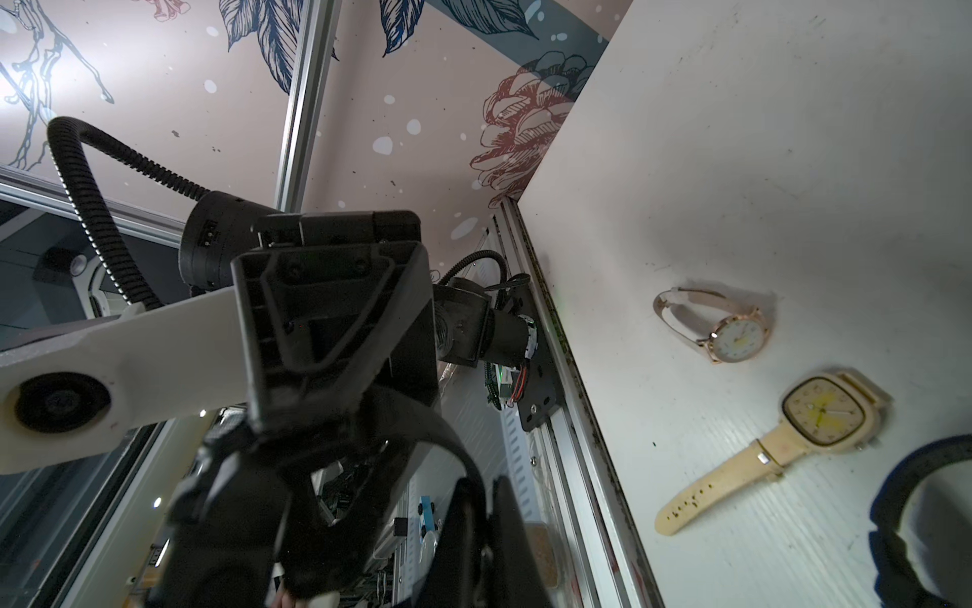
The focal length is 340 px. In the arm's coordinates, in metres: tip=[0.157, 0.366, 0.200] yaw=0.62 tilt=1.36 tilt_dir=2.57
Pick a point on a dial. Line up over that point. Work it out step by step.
Dial: at (821, 410)
Where the gripper would land: (826, 540)
Error right in the image ≈ 0.028 m
Error up in the image ≈ 0.050 m
Image right, in the arm's axes = (cos(yaw), sin(yaw)) = (cos(0.62), sin(0.62)) = (0.814, 0.581)
Image up, in the arm's axes = (-sin(yaw), cos(yaw)) = (-0.581, 0.814)
Move = error right · image right + error up · image up = 0.028 · (0.814, 0.581) + 0.050 · (-0.581, 0.814) = (-0.006, 0.057) m
Goal = tip + move = (0.157, 0.366) + (-0.006, 0.057) = (0.151, 0.423) m
Length of the move = √((-0.006)² + 0.057²) = 0.057 m
Lined up to begin with (within 0.02 m)? 0.057 ≥ 0.02, so no
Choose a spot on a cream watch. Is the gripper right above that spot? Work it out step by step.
Cream watch: at (737, 336)
Where the gripper would land: (826, 540)
Error right in the image ≈ 0.013 m (measured in the arm's xy plane; from this camera angle, the point appears left of the landing spot)
Error up in the image ≈ 0.097 m
Image right, in the arm's axes = (cos(yaw), sin(yaw)) = (cos(0.62), sin(0.62)) = (0.814, 0.581)
Image up, in the arm's axes = (-sin(yaw), cos(yaw)) = (-0.581, 0.814)
Move = error right · image right + error up · image up = 0.013 · (0.814, 0.581) + 0.097 · (-0.581, 0.814) = (-0.046, 0.087) m
Goal = tip + move = (0.157, 0.366) + (-0.046, 0.087) = (0.111, 0.453) m
Length of the move = √((-0.046)² + 0.087²) = 0.098 m
Lined up (within 0.02 m)? 0.098 ≥ 0.02, so no
